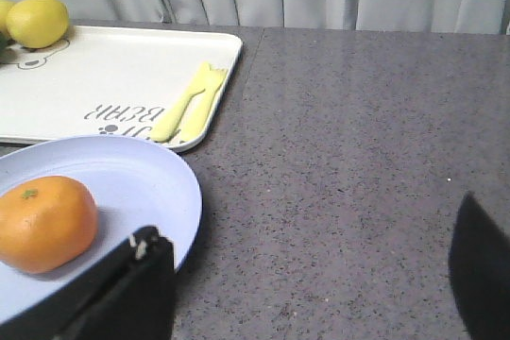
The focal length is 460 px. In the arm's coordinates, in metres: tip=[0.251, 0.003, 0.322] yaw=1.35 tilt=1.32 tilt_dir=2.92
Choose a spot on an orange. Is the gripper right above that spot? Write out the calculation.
Orange: at (49, 214)
Spot straight below the gripper: below the picture
Error right in the picture: about -0.187 m
Error up in the picture: about 0.161 m
Picture right, in the arm's axes = (cos(yaw), sin(yaw)) = (cos(1.35), sin(1.35)) = (0.219, 0.976)
Picture up, in the arm's axes = (-sin(yaw), cos(yaw)) = (-0.976, 0.219)
Move = error right * picture right + error up * picture up = -0.187 * (0.219, 0.976) + 0.161 * (-0.976, 0.219) = (-0.198, -0.147) m
Target = tip + move = (0.251, 0.003) + (-0.198, -0.147) = (0.053, -0.144) m
Distance to move = sqrt((-0.198)^2 + (-0.147)^2) = 0.247 m
Lined up (within 0.02 m)? 0.247 >= 0.02, so no
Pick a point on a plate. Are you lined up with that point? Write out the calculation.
Plate: at (142, 185)
Spot straight below the gripper: below the picture
Error right in the picture: about -0.156 m
Error up in the picture: about 0.246 m
Picture right, in the arm's axes = (cos(yaw), sin(yaw)) = (cos(1.35), sin(1.35)) = (0.219, 0.976)
Picture up, in the arm's axes = (-sin(yaw), cos(yaw)) = (-0.976, 0.219)
Move = error right * picture right + error up * picture up = -0.156 * (0.219, 0.976) + 0.246 * (-0.976, 0.219) = (-0.274, -0.098) m
Target = tip + move = (0.251, 0.003) + (-0.274, -0.098) = (-0.023, -0.095) m
Distance to move = sqrt((-0.274)^2 + (-0.098)^2) = 0.291 m
Lined up (within 0.02 m)? 0.291 >= 0.02, so no
